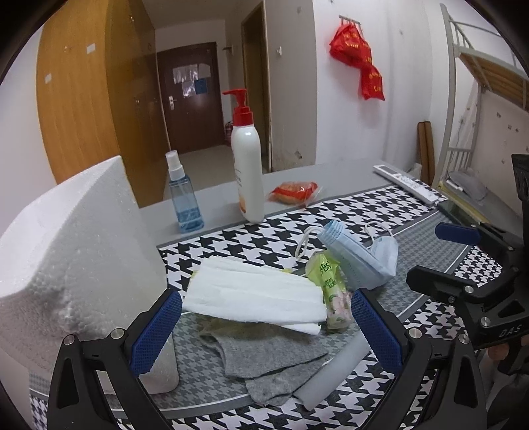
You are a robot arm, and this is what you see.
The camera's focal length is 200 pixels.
farther from camera: the blue spray bottle near x=183, y=198 or the red snack pack near x=294, y=192? Answer: red snack pack
Which is further into the scene, the pump bottle near x=248, y=165 or the grey foam tube near x=334, y=374? Answer: pump bottle
Could you check which is nearer to the camera, the green tissue pack near x=331, y=291 or the grey sock near x=264, y=361? Answer: grey sock
How long is the red snack pack near x=294, y=192 in reality (cm)? Leave out the unit. Answer: 8.6
